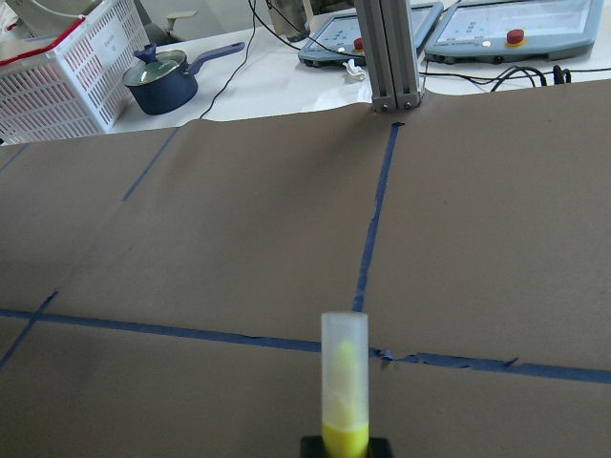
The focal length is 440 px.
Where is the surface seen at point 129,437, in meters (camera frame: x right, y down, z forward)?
(-0.158, 0.188, 0.393)

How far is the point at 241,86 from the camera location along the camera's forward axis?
1076 millimetres

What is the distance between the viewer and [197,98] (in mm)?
1101

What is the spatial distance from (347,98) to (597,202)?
55.8 centimetres

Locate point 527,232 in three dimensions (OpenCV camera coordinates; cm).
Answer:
(21.2, 0.5, 42.5)

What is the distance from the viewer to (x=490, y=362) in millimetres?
349

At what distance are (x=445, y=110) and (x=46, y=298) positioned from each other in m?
0.581

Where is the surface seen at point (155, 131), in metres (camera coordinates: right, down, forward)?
(-0.279, -0.178, 0.814)

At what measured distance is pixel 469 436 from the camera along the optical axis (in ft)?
1.039

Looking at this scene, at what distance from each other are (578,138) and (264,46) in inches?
36.40

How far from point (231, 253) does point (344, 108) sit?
29.8cm

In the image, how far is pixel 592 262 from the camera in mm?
383

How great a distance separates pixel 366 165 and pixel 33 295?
466mm

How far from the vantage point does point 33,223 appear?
0.709 meters

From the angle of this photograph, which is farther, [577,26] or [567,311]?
[577,26]

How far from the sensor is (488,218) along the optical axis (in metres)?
0.449

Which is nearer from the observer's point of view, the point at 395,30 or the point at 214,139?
the point at 395,30

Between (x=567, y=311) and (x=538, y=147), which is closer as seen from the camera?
(x=567, y=311)

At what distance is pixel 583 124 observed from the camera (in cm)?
50.4

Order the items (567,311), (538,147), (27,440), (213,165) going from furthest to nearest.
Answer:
(213,165) → (538,147) → (27,440) → (567,311)

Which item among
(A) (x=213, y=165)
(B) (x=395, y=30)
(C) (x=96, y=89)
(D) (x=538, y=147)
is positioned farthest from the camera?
(C) (x=96, y=89)

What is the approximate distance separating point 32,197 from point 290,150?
0.480m

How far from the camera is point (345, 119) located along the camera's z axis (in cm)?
65.5
